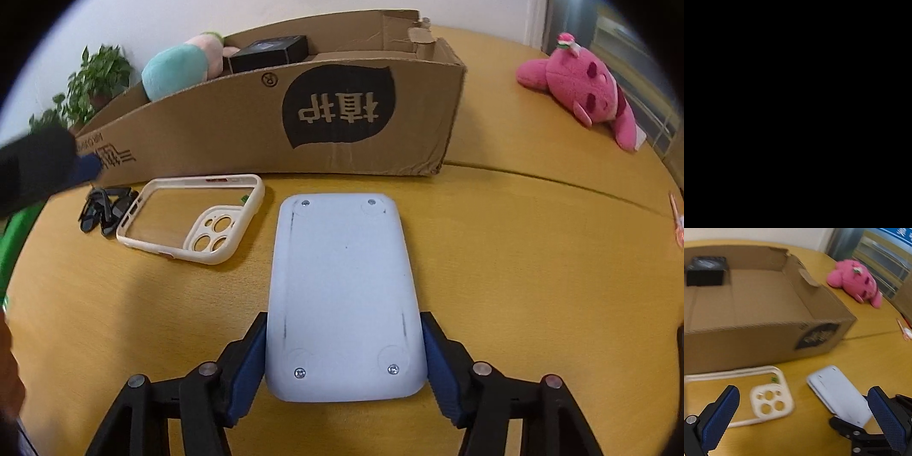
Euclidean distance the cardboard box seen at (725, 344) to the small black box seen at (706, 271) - 24.4 centimetres
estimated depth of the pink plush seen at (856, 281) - 47.5 centimetres
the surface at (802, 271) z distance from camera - 34.9 centimetres
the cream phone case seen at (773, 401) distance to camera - 19.7 centimetres
